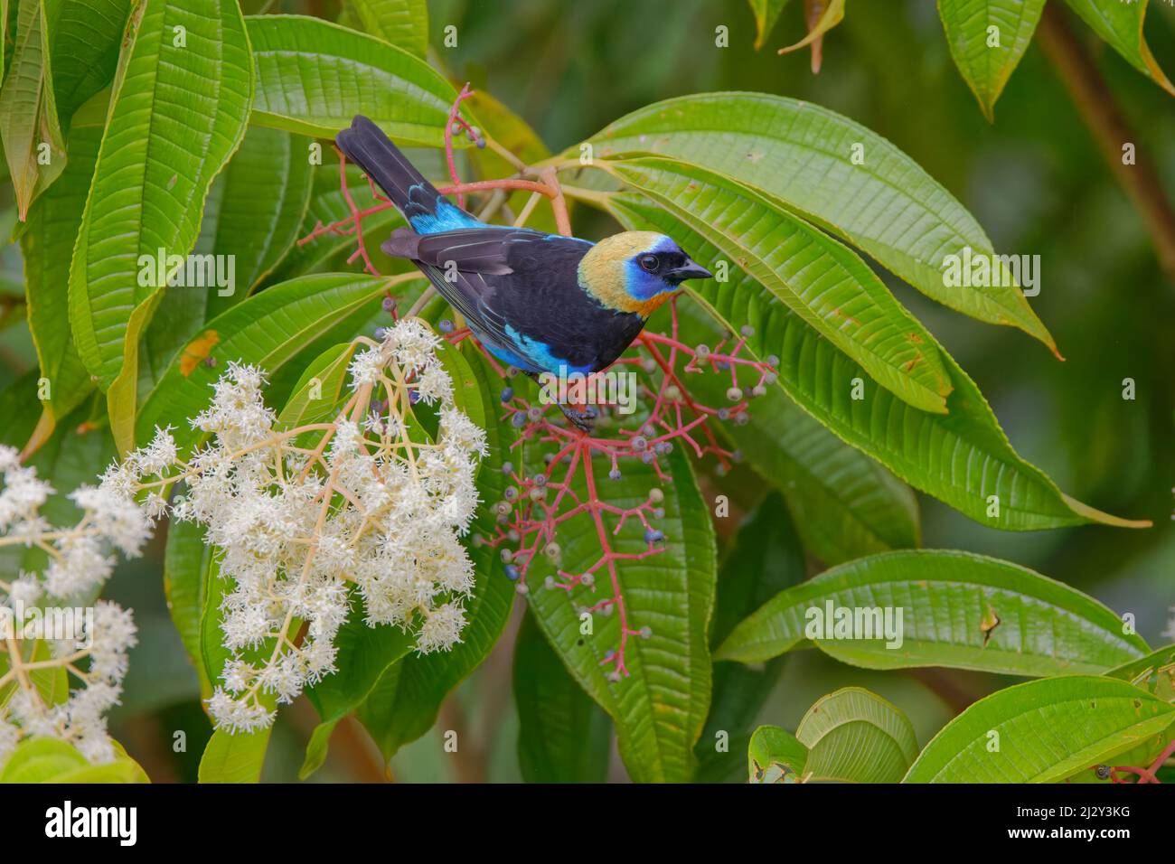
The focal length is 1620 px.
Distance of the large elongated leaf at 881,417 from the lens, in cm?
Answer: 50 centimeters
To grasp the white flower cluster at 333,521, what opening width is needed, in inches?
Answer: 4 inches
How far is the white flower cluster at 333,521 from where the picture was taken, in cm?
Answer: 44 centimeters
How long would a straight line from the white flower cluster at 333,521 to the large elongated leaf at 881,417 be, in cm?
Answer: 17 centimeters
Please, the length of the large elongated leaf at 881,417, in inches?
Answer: 8 inches
